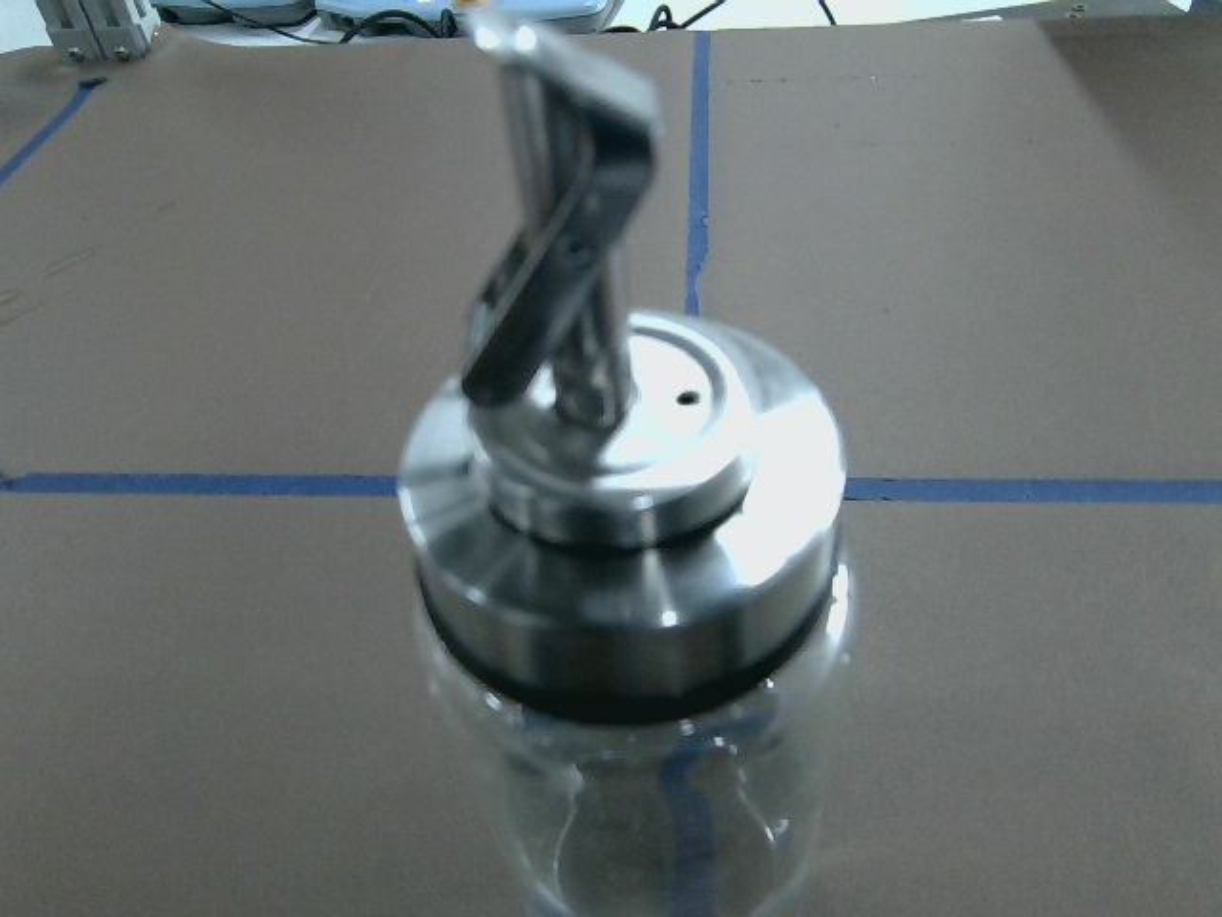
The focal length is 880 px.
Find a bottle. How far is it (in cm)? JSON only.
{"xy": [621, 488], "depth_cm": 9.0}
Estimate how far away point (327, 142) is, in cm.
51.0
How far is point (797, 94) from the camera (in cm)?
51.8
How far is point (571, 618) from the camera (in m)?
0.09
